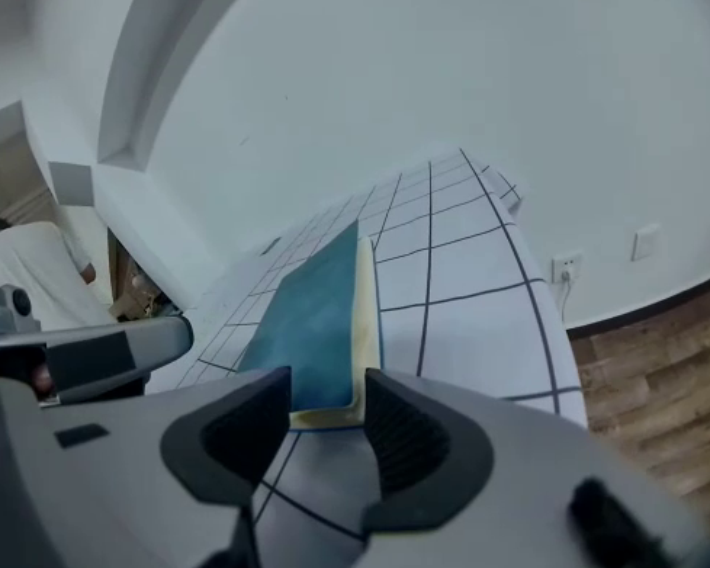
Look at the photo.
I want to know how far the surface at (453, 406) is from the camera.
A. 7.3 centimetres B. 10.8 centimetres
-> A. 7.3 centimetres
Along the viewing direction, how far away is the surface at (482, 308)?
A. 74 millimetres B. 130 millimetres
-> B. 130 millimetres
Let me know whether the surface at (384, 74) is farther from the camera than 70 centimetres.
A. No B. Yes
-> A. No
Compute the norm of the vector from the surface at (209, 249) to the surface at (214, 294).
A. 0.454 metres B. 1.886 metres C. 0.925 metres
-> A. 0.454 metres
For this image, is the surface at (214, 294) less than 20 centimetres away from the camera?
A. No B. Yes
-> A. No
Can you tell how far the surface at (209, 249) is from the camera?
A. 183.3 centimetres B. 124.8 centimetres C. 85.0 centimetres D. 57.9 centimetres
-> C. 85.0 centimetres
